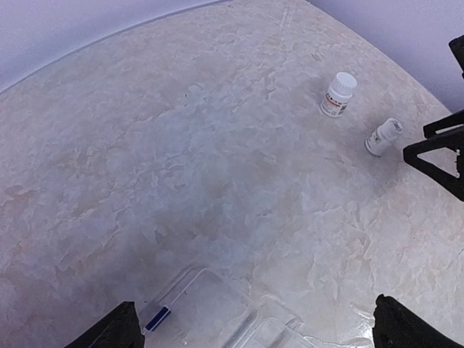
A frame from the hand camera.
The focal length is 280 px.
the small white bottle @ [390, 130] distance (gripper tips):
29.2cm.
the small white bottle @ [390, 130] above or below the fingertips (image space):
Above.
